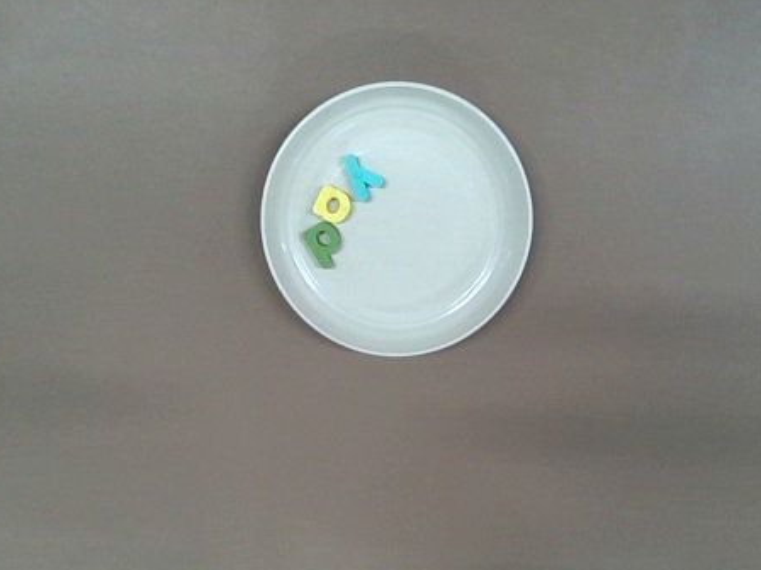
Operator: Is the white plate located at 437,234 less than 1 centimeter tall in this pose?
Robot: No
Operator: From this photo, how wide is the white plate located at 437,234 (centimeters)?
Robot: 19.6 centimeters
